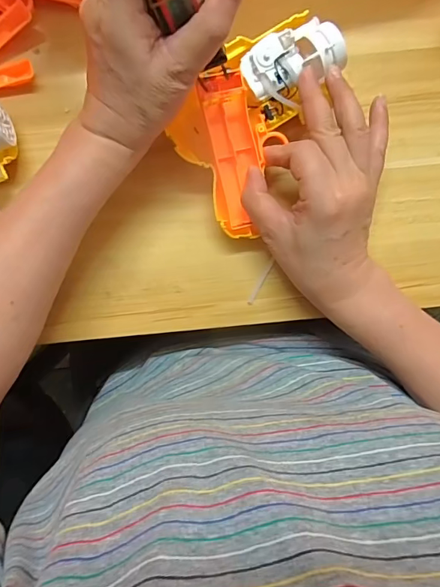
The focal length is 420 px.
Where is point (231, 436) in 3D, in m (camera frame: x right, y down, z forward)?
(0.005, 0.074, 0.228)

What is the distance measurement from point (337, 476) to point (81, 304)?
0.220m

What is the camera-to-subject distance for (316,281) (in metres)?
0.296

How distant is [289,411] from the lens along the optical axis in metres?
0.255

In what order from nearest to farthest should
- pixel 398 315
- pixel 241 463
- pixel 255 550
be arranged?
pixel 255 550
pixel 241 463
pixel 398 315

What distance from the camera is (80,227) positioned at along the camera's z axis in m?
0.269

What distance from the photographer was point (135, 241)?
33.1 cm

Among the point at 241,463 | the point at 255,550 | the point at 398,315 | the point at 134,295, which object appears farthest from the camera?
the point at 134,295

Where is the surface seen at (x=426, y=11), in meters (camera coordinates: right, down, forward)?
(0.164, -0.225, 0.332)

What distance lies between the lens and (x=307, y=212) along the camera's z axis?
273 millimetres

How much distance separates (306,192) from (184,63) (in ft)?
0.350

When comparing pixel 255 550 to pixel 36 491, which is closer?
pixel 255 550

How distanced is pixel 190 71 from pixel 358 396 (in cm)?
21.8

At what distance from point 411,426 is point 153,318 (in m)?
0.192

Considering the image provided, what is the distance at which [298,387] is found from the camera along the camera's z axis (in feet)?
0.954

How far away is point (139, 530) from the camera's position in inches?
7.17

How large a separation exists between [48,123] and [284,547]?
32.7 centimetres

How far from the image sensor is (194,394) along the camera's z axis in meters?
0.312

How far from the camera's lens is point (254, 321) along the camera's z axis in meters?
0.346

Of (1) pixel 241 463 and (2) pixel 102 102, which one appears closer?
(1) pixel 241 463

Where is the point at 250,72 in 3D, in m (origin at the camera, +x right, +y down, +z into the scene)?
(0.022, -0.157, 0.291)
